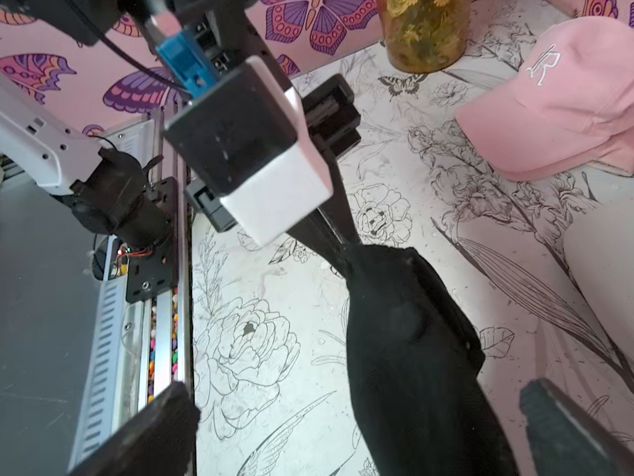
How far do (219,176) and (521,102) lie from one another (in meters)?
0.433

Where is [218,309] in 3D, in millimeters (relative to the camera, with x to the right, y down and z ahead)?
(-122, 82, 467)

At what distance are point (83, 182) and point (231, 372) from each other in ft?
0.873

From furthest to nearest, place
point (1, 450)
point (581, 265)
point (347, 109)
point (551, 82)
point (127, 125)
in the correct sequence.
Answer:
point (127, 125)
point (1, 450)
point (551, 82)
point (581, 265)
point (347, 109)

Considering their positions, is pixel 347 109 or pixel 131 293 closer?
pixel 347 109

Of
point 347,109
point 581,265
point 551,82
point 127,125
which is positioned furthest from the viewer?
point 127,125

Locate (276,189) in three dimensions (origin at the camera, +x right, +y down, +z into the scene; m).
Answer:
(-0.012, -0.014, 0.106)

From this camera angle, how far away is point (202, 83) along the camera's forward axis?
0.105 m

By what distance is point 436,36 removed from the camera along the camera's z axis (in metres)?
0.504

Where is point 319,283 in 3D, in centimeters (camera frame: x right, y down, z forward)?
(0.5, 5.1, 43.8)

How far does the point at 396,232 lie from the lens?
435mm

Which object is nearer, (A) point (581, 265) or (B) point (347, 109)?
(B) point (347, 109)

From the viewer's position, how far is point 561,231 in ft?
1.205

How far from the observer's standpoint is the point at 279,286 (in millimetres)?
454

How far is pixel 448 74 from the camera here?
539mm

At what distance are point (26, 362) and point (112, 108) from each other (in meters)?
0.448

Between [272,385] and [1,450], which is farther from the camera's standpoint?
[1,450]

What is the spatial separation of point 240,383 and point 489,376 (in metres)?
0.267

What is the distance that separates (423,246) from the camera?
0.414 m

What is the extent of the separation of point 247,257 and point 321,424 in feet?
0.727

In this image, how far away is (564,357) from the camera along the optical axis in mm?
316

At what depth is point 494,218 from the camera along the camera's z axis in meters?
0.401

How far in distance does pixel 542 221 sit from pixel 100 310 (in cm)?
59.2
